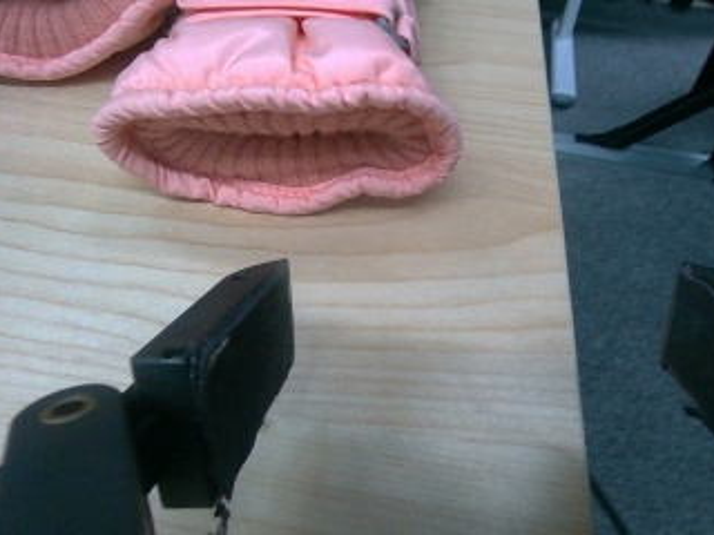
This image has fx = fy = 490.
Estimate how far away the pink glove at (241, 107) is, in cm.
12.9
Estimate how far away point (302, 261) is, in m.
0.146
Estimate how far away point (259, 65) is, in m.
0.128
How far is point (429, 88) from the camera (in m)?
0.137
